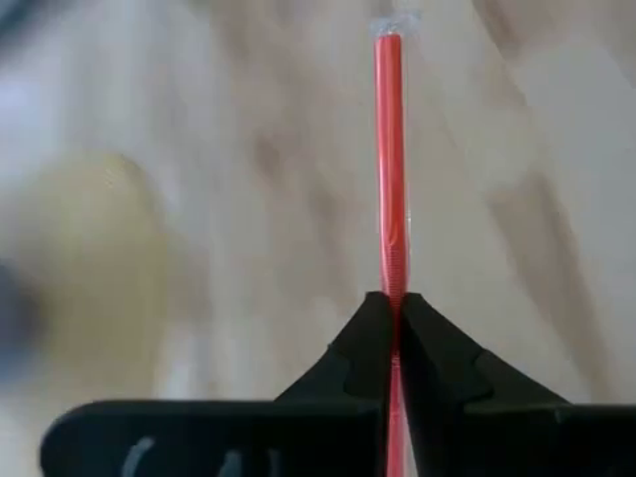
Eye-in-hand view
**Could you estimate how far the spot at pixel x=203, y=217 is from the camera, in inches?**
Approx. 11.9in

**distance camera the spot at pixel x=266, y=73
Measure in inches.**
Approx. 12.3in

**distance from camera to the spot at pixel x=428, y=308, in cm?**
Approx. 9.3cm

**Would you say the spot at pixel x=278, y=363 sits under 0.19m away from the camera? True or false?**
False

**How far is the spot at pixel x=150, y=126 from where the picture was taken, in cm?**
Approx. 36.3cm

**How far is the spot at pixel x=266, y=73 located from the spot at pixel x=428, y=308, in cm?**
Approx. 26.4cm

